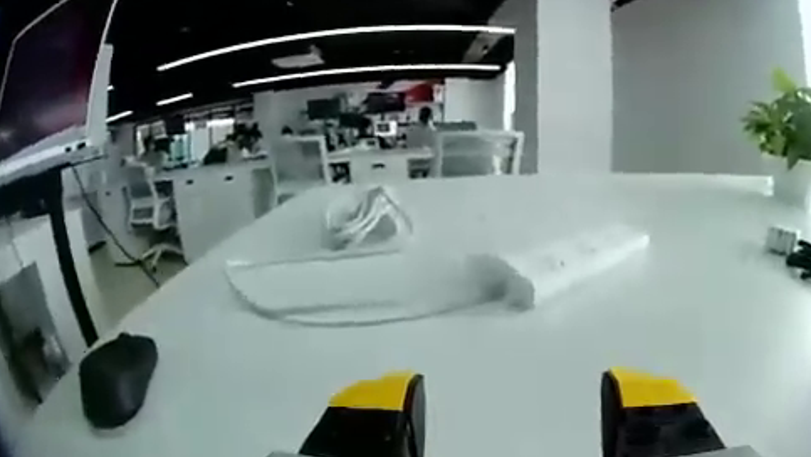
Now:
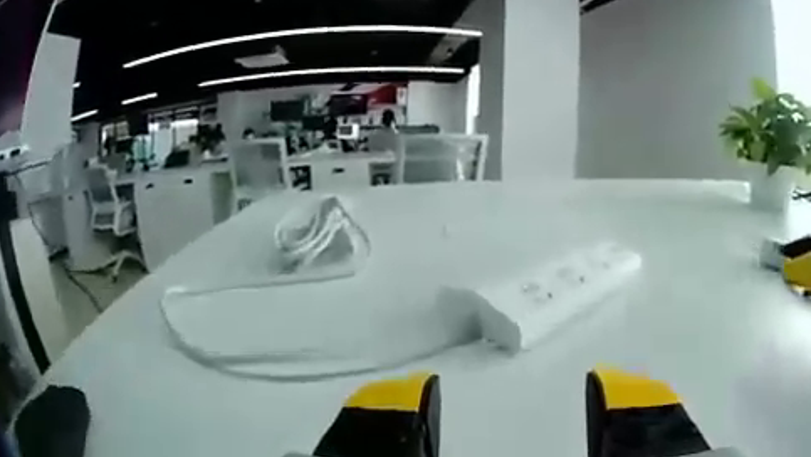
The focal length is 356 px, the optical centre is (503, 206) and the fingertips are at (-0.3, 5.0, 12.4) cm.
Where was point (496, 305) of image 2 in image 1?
[518, 271]
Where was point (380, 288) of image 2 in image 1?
[421, 260]
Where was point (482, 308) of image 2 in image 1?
[508, 273]
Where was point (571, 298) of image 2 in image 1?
[582, 267]
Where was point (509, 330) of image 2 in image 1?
[526, 290]
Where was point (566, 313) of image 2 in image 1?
[577, 278]
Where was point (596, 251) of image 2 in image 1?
[612, 231]
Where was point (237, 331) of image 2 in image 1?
[295, 292]
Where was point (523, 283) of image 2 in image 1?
[542, 254]
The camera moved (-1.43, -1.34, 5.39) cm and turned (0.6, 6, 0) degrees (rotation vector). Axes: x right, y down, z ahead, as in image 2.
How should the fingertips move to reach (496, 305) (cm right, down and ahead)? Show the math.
Match in image 1: (518, 271)
Lens distortion: too large to triangulate
Depth ≈ 24.0 cm
Right of the camera ≈ -0.5 cm
Down from the camera ≈ 6.9 cm
From the fingertips = (right, down, depth) − fingertips = (-0.5, 6.9, 24.0) − (-0.3, 5.0, 12.4) = (-0.2, 1.9, 11.6) cm
Would the fingertips close on that exact spot? no
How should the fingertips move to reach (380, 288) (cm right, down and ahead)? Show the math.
Match in image 1: (421, 260)
Lens distortion: too large to triangulate
Depth ≈ 30.1 cm
Right of the camera ≈ -11.0 cm
Down from the camera ≈ 7.4 cm
From the fingertips = (right, down, depth) − fingertips = (-11.0, 7.4, 30.1) − (-0.3, 5.0, 12.4) = (-10.7, 2.4, 17.7) cm
Would the fingertips close on that exact spot? no
